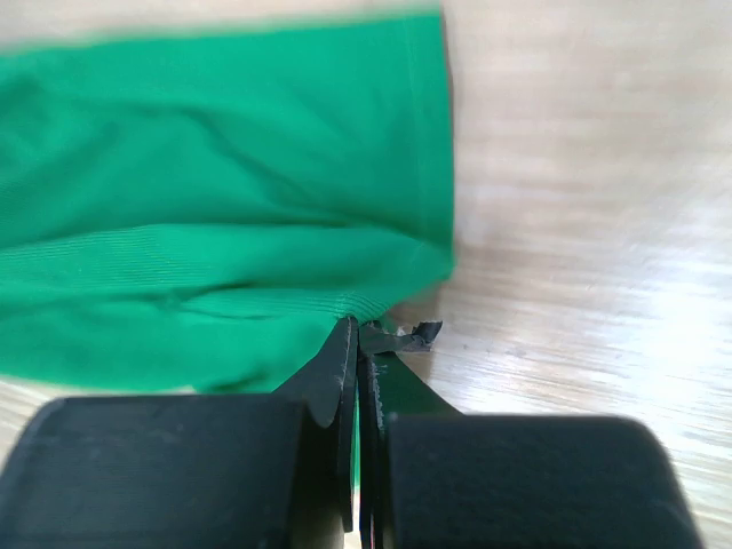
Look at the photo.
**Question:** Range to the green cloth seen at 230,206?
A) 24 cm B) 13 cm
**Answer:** A)

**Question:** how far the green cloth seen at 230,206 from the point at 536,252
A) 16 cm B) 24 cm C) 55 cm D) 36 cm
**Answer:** A)

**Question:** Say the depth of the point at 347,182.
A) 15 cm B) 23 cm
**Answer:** B)

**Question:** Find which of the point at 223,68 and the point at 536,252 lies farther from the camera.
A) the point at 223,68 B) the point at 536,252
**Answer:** A)

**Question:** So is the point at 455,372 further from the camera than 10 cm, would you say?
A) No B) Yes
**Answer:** B)

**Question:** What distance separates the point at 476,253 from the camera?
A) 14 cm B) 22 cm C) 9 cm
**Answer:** B)

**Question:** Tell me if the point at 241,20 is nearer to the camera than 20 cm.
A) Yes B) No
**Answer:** B)

